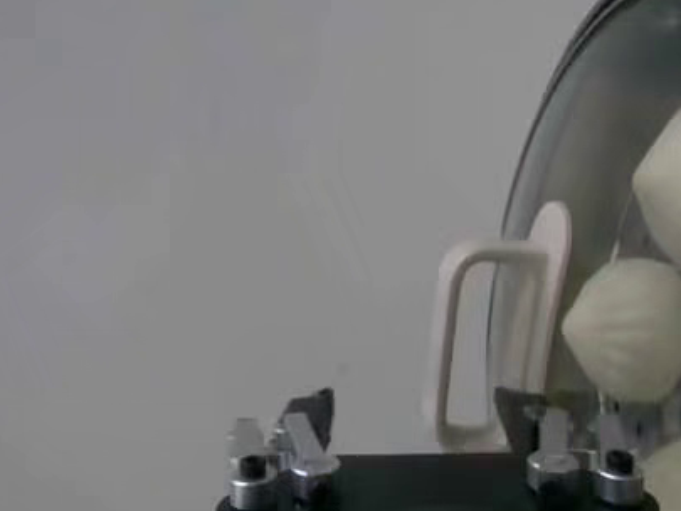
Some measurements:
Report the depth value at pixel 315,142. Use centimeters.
roughly 50.6 centimeters
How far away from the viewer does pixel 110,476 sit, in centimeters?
roughly 54.9 centimeters
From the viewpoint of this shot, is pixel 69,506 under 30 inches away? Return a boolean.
true
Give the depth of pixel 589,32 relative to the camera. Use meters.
roughly 0.236 meters
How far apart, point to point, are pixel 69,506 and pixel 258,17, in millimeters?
roughly 498 millimeters
